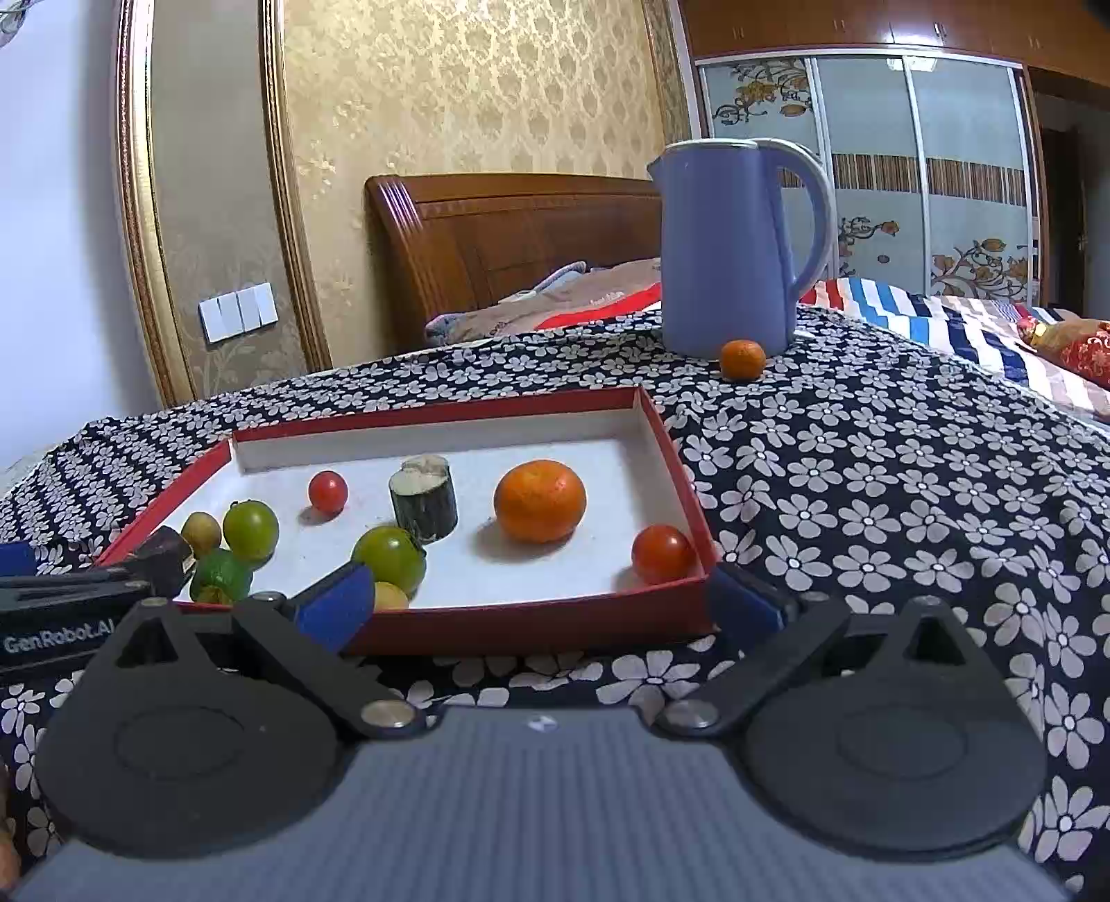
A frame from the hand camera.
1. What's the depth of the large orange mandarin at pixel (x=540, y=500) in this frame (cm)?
24.2cm.
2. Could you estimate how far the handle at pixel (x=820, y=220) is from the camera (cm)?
44.3cm.
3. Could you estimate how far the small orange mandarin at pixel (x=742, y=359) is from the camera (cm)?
43.5cm.
